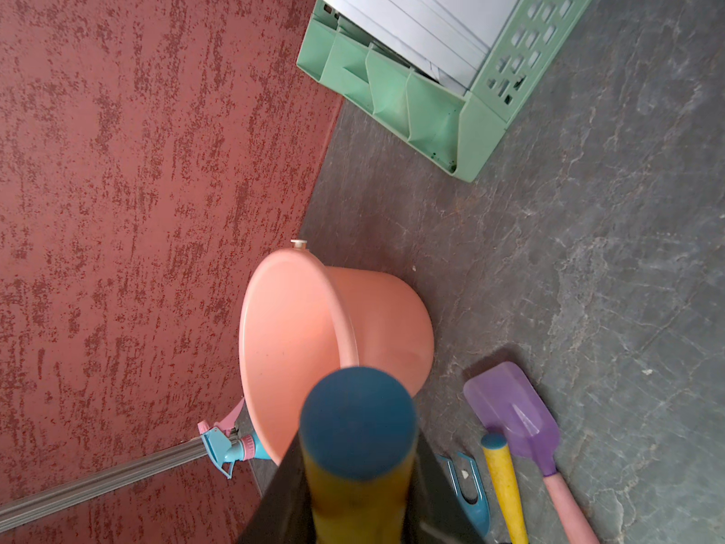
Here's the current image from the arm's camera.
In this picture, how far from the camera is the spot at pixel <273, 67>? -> 46.4 cm.
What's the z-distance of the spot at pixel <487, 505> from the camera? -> 34.8 cm.
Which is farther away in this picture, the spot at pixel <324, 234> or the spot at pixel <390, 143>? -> The spot at pixel <324, 234>.
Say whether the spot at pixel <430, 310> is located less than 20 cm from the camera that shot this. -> No.
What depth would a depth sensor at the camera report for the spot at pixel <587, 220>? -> 28.8 cm.
